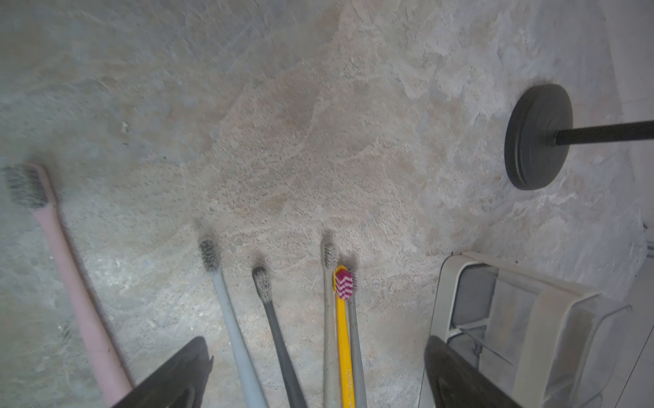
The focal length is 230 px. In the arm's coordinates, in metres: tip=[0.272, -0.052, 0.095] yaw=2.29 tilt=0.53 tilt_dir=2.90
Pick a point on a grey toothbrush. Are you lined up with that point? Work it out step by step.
Grey toothbrush: pixel (260, 275)
Spot straight below the gripper: (269, 267)
Offset right in the picture: about -0.009 m
Offset up in the picture: about 0.002 m
Picture right, in the arm's axes = (cos(yaw), sin(yaw)) = (cos(2.29), sin(2.29)) = (-0.659, 0.752)
Picture up, in the arm's axes = (-sin(yaw), cos(yaw)) = (-0.752, -0.659)
Move = offset right * picture right + offset up * picture up = -0.009 * (-0.659, 0.752) + 0.002 * (-0.752, -0.659) = (0.004, -0.008) m
New position = tip + move = (0.272, -0.052) + (0.004, -0.008) = (0.276, -0.060) m
Length of the move = sqrt(0.004^2 + (-0.008)^2) = 0.009 m
Lined up (within 0.02 m)? 0.009 < 0.02, so yes
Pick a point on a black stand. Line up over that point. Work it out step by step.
Black stand: pixel (541, 133)
Spot straight below the gripper: (269, 267)
Offset right in the picture: about 0.305 m
Offset up in the picture: about 0.104 m
Picture right, in the arm's axes = (cos(yaw), sin(yaw)) = (cos(2.29), sin(2.29)) = (-0.659, 0.752)
Picture up, in the arm's axes = (-sin(yaw), cos(yaw)) = (-0.752, -0.659)
Move = offset right * picture right + offset up * picture up = 0.305 * (-0.659, 0.752) + 0.104 * (-0.752, -0.659) = (-0.279, 0.161) m
New position = tip + move = (0.272, -0.052) + (-0.279, 0.161) = (-0.007, 0.109) m
Length of the move = sqrt((-0.279)^2 + 0.161^2) = 0.322 m
Lined up before the move (within 0.02 m)? 0.322 >= 0.02, so no
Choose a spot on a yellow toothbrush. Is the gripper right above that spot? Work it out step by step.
Yellow toothbrush: pixel (343, 282)
Spot straight below the gripper: (269, 267)
Offset right in the picture: about 0.053 m
Offset up in the picture: about -0.015 m
Picture right, in the arm's axes = (cos(yaw), sin(yaw)) = (cos(2.29), sin(2.29)) = (-0.659, 0.752)
Picture up, in the arm's axes = (-sin(yaw), cos(yaw)) = (-0.752, -0.659)
Move = offset right * picture right + offset up * picture up = 0.053 * (-0.659, 0.752) + (-0.015) * (-0.752, -0.659) = (-0.024, 0.050) m
New position = tip + move = (0.272, -0.052) + (-0.024, 0.050) = (0.248, -0.002) m
Length of the move = sqrt((-0.024)^2 + 0.050^2) = 0.055 m
Lined up (within 0.02 m)? 0.055 >= 0.02, so no
